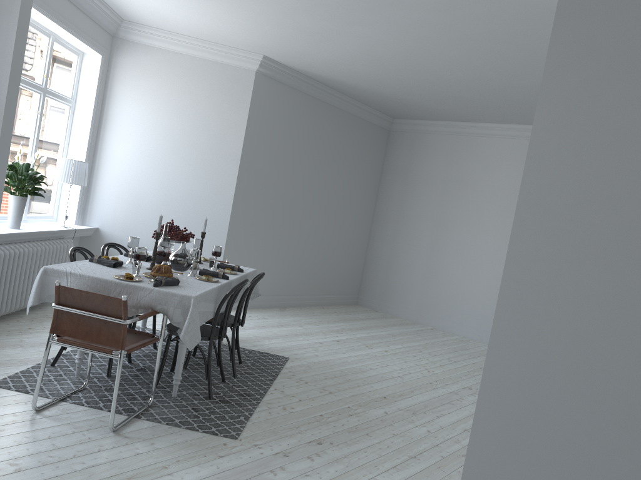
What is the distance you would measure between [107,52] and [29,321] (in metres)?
3.31

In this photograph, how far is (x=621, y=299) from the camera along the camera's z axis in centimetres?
163

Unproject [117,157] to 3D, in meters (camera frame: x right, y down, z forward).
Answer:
(-2.51, -1.02, 6.85)

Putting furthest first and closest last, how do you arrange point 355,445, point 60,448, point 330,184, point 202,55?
point 330,184 → point 202,55 → point 355,445 → point 60,448

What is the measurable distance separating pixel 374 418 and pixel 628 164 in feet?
10.6

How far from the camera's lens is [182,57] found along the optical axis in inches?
273

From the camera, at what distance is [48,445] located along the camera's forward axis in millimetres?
3034

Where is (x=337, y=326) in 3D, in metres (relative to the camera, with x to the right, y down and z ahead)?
(0.24, 1.20, 7.71)

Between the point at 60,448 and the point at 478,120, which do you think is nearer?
the point at 60,448

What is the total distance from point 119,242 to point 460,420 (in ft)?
15.1

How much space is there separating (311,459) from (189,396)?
3.74 ft

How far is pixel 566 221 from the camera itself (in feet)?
5.69

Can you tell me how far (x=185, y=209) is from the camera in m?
7.11

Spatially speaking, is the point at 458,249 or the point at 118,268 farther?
the point at 458,249

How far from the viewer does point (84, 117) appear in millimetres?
6594

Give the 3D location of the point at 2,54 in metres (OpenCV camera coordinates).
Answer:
(-2.43, -1.43, 4.25)

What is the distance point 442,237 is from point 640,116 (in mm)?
7529

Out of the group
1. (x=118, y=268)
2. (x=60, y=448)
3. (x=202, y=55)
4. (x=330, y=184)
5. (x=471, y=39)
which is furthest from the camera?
(x=330, y=184)

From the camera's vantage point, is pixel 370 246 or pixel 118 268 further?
pixel 370 246

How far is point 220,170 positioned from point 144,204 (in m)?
1.04

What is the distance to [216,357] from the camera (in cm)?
450

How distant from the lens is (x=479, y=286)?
864cm

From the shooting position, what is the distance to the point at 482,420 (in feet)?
6.07
